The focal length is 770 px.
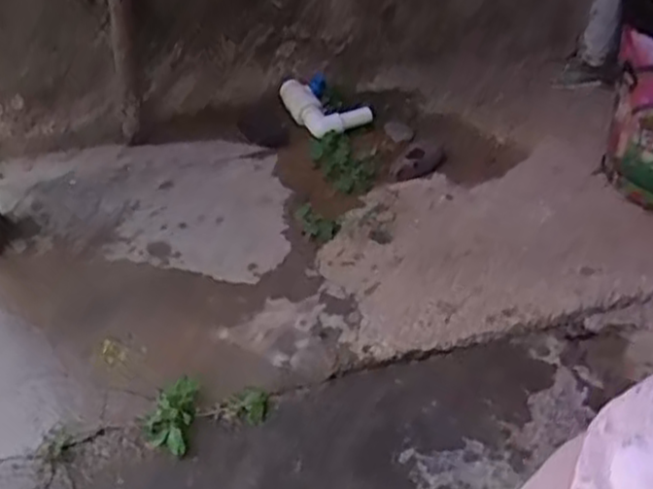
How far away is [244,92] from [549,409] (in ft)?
2.388

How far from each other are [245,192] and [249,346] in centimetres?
30.4

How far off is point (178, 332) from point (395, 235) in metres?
0.311

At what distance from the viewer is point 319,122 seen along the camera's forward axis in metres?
1.190

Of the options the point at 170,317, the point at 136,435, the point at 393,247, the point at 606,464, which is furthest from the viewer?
the point at 393,247

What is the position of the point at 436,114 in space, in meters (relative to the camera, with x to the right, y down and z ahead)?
(0.184, -0.217, 1.279)

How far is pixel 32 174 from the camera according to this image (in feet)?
3.644

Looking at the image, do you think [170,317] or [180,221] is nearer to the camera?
[170,317]

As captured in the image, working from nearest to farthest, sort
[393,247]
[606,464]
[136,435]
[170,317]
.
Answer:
[606,464] → [136,435] → [170,317] → [393,247]

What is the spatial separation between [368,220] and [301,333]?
20.5 centimetres

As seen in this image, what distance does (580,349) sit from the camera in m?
0.843

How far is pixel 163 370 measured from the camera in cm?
80.5

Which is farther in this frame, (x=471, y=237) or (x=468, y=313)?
(x=471, y=237)

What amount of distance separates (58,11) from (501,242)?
71.2 cm

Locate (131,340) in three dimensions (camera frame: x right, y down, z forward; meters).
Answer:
(-0.213, 0.105, 0.834)

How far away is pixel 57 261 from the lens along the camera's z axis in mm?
907

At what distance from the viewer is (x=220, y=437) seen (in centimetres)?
75.7

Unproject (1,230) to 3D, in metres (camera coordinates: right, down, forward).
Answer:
(-0.392, -0.016, 0.914)

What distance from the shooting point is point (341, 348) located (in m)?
0.838

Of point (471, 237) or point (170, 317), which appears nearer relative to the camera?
point (170, 317)

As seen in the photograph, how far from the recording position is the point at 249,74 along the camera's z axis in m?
1.261

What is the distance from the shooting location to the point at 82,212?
100.8cm

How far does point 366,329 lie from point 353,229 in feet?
0.596
